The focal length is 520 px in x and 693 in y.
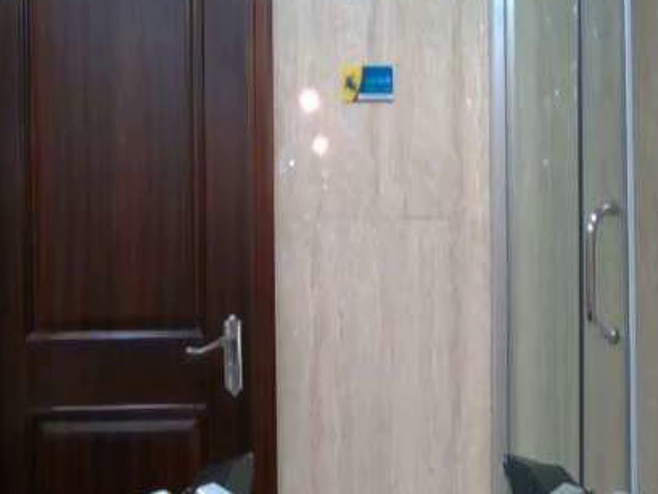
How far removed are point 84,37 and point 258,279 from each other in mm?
634

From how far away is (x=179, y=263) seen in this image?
50.90 inches

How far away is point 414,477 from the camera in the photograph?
1.165 metres

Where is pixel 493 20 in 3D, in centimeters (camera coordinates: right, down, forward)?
(38.4, -39.3, 122.0)

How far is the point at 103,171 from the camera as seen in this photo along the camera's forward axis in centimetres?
130.7

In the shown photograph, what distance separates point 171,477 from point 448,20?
1052mm

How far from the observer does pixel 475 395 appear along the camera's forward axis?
117.6cm

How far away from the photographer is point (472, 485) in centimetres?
116.3

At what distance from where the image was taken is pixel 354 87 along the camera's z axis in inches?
48.10

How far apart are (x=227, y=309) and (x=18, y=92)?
641 mm

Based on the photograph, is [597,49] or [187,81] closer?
[597,49]

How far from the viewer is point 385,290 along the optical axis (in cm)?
119.1

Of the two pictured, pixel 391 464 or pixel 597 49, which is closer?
pixel 597 49

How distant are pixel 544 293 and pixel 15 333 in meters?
1.243

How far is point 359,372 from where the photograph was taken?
1.180 metres

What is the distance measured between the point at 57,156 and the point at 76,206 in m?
0.102

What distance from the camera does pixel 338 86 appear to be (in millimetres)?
1222

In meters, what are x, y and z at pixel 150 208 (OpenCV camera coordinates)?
(-0.431, -0.069, 1.302)

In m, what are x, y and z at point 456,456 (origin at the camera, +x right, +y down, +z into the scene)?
(0.296, 0.362, 1.168)

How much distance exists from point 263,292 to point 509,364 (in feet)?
1.849
